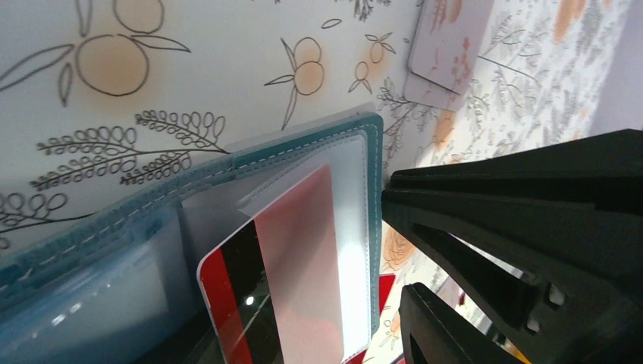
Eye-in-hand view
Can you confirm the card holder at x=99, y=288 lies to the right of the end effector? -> Nope.
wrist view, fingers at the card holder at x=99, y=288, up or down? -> Up, in the camera frame.
